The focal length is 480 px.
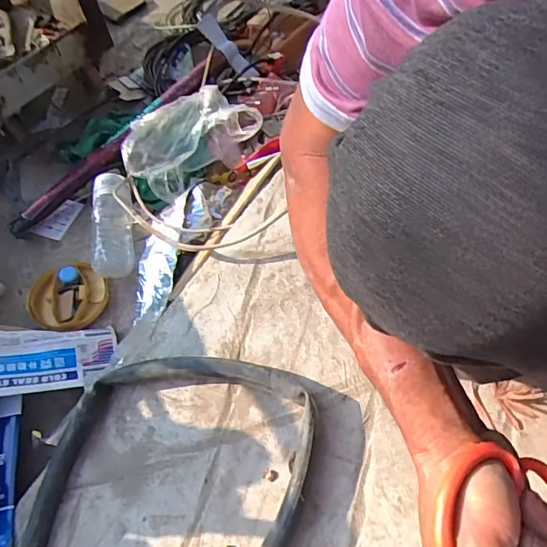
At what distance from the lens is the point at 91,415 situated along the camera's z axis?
59.5 cm

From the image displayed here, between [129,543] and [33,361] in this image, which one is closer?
[129,543]

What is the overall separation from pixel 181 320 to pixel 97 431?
17.0 cm

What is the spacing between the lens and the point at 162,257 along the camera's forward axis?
79.0cm

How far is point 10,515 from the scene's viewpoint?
0.62m

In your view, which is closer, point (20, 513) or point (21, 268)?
point (20, 513)

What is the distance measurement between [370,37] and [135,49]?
1.06 meters

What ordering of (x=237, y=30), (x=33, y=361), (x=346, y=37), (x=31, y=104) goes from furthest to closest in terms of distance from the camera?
(x=237, y=30), (x=31, y=104), (x=33, y=361), (x=346, y=37)

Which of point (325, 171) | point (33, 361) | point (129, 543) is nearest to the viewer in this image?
point (325, 171)

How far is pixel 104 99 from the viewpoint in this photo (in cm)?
107.5

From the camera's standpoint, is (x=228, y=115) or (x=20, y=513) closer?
(x=20, y=513)

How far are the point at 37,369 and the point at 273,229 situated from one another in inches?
15.90

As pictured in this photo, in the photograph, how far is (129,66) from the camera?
3.690 feet

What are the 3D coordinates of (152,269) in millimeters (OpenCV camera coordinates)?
(-199, -7, 794)

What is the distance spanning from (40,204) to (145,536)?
61.0 cm

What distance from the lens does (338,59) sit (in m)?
0.29

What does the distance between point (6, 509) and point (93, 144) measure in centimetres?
62.4

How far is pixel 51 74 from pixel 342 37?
0.87 m

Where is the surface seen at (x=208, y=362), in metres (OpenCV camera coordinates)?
(-0.079, 0.108, 0.588)

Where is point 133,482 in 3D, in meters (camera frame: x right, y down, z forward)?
(-0.167, 0.250, 0.577)

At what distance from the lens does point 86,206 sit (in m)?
0.91

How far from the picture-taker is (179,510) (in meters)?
0.55

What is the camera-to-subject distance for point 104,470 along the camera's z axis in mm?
589
